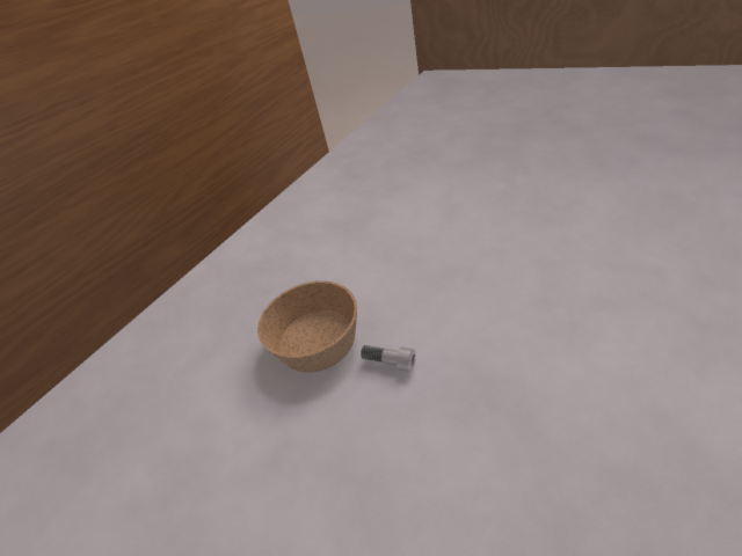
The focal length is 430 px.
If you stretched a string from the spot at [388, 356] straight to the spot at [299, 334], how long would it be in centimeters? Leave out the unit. 7.9
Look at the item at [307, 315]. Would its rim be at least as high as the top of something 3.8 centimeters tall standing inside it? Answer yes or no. No
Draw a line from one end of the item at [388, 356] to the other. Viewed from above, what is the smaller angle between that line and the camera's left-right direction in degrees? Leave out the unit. 20
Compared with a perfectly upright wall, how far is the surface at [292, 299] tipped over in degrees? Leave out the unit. 15
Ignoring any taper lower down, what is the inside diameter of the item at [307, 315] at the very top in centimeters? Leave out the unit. 6.8
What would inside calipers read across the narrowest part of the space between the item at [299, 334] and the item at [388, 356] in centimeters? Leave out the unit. 1.0
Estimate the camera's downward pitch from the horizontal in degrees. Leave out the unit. 41
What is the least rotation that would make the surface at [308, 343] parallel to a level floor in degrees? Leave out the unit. 0
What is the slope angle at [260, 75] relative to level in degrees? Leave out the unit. 90
